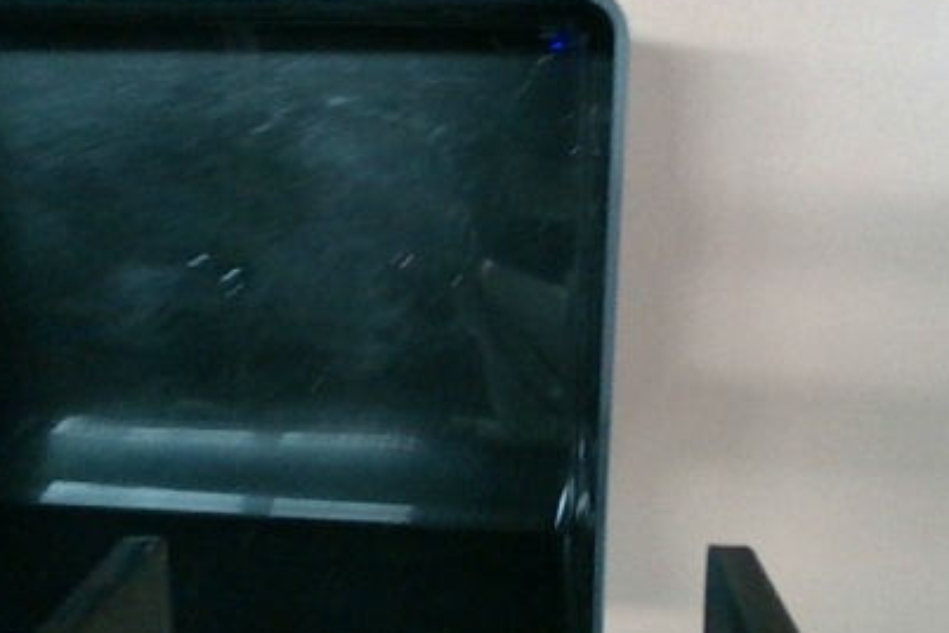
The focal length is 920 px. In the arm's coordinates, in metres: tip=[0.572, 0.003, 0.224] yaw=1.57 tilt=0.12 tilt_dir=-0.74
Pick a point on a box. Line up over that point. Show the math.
Box: at (234, 272)
Going straight down, the gripper lands at: (517, 275)
Gap right in the image ≈ -0.119 m
Gap up in the image ≈ 0.000 m
Image right, in the arm's axes = (cos(yaw), sin(yaw)) = (cos(1.57), sin(1.57)) = (0.001, 1.000)
Image up, in the arm's axes = (-sin(yaw), cos(yaw)) = (-1.000, 0.001)
Move = gap right * image right + gap up * image up = -0.119 * (0.001, 1.000) + 0.000 * (-1.000, 0.001) = (0.000, -0.119) m
New position = tip + move = (0.572, 0.003) + (0.000, -0.119) = (0.572, -0.116) m
Length of the move = sqrt(0.000^2 + (-0.119)^2) = 0.119 m
Lined up before the move (within 0.02 m)? 0.119 >= 0.02, so no
